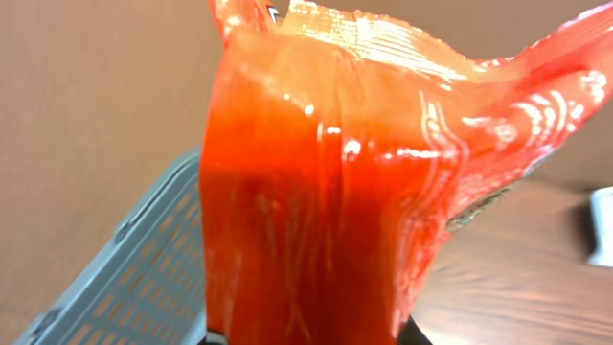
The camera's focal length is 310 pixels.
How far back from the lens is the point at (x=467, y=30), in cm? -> Depth: 52.1 centimetres.
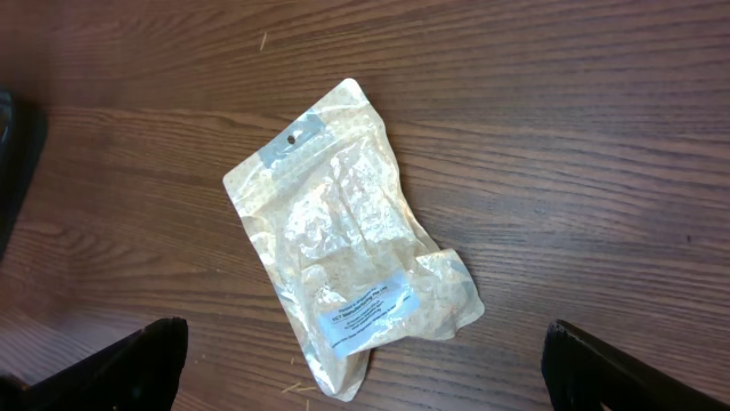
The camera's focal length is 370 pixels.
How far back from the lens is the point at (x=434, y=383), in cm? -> Depth: 27.4 centimetres.
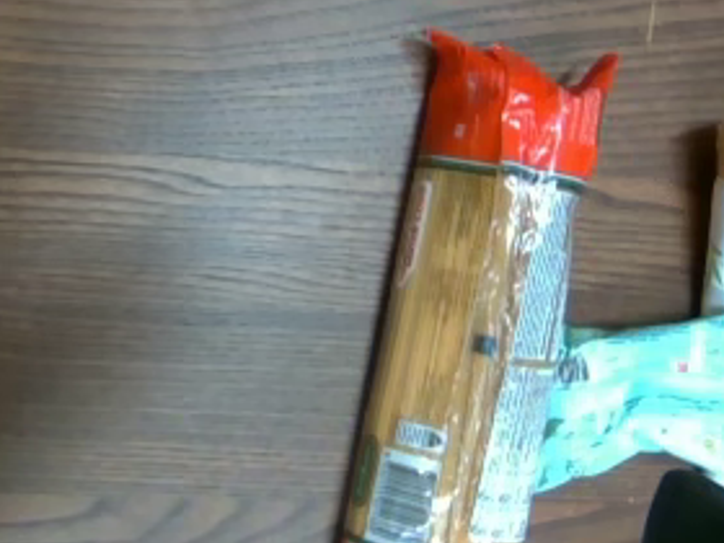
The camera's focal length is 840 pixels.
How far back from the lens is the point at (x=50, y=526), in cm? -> Depth: 38.4 centimetres.
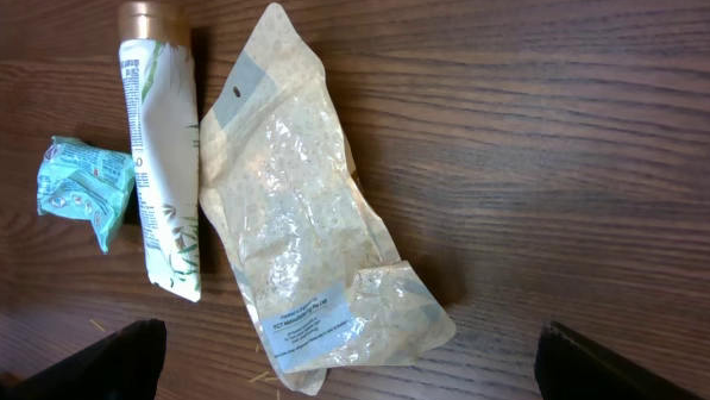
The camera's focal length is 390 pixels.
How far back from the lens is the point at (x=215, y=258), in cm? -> Depth: 30.5 centimetres.
